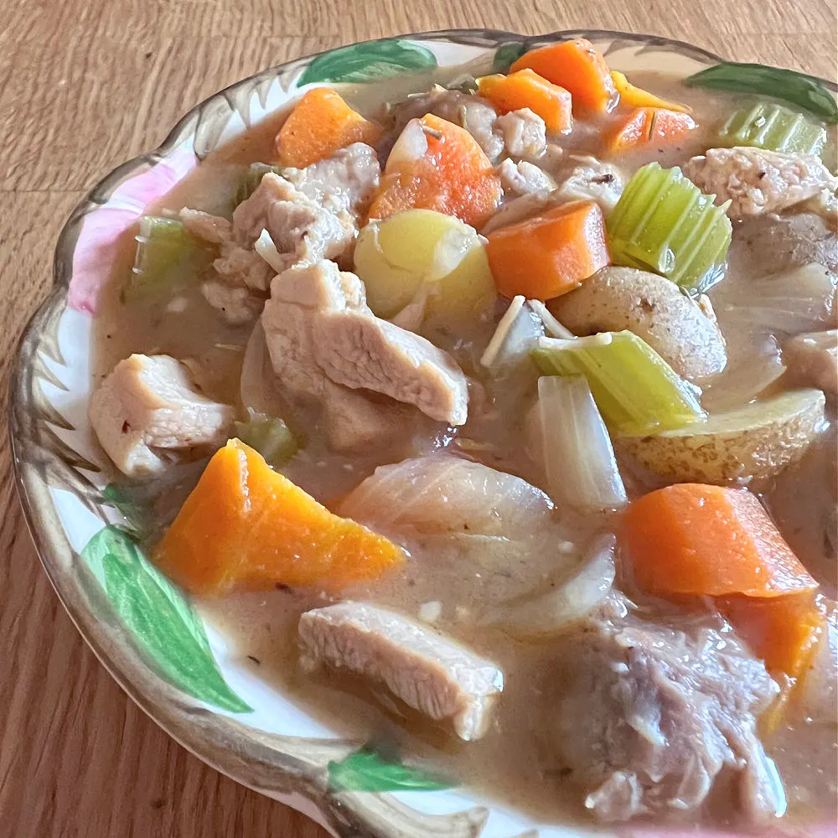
[request] Using depth, how far is the sliced potato with skin at pixel [733, 441] from the carrot chunk at pixel [265, 533]?
(1) 4 inches
(2) 7 inches
[reply] 1
[request] I need to know if the carrot chunk at pixel [265, 533] is closer than 10 inches to the camera.
(1) No
(2) Yes
[reply] 2
[request] For this image, determine the depth of the celery piece at pixel [624, 381].
(1) 6 inches
(2) 9 inches
(3) 3 inches
(4) 2 inches
[reply] 2
[request] quick check: the cooked chicken piece at pixel [664, 715] or the sliced potato with skin at pixel [733, 441] closer to cam?
(1) the cooked chicken piece
(2) the sliced potato with skin
[reply] 1
[request] What's the distance to the spot at [136, 590] from the camera position?
(1) 4 inches
(2) 8 inches
(3) 16 inches
[reply] 2
[request] Can you tell how far the spot at [685, 434] is from the camera?
(1) 9 inches
(2) 3 inches
(3) 5 inches
[reply] 1
